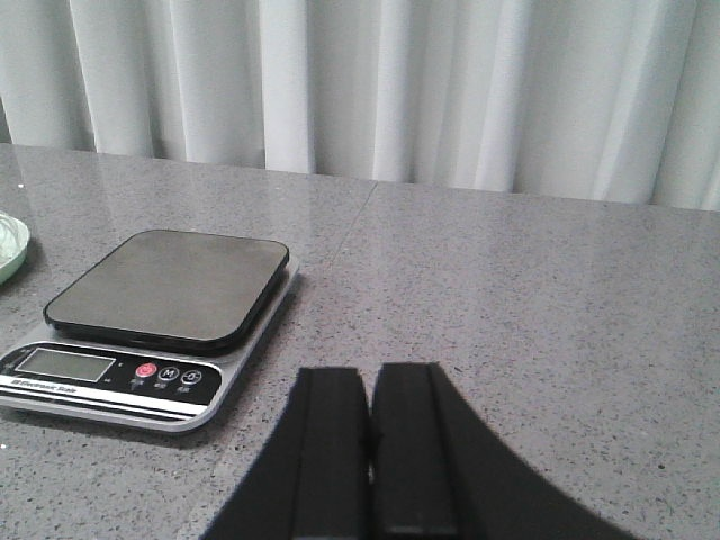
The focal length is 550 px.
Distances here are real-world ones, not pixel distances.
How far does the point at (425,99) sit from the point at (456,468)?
65.3cm
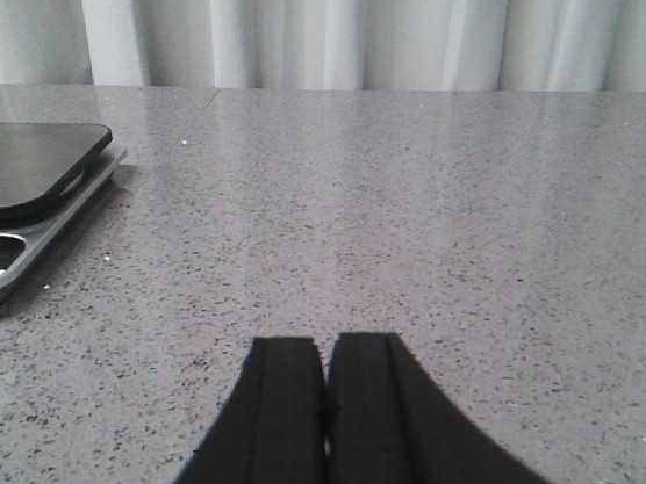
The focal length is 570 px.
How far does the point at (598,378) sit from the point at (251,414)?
20.1cm
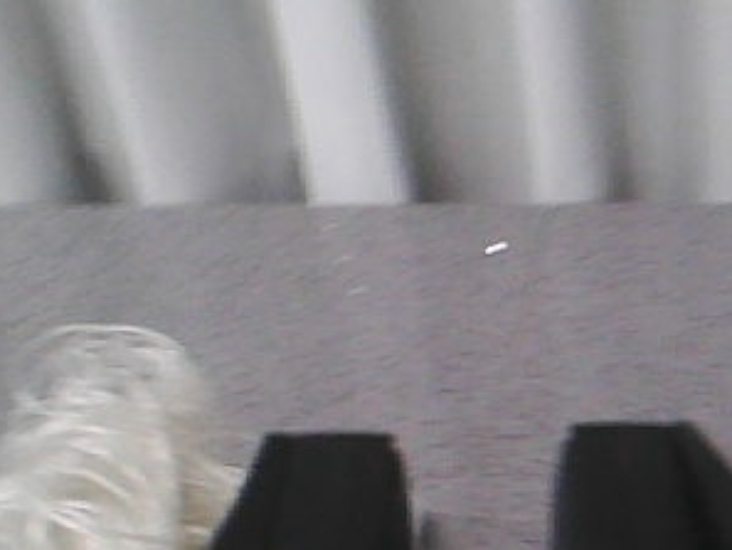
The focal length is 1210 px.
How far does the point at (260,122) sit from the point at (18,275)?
17.5cm
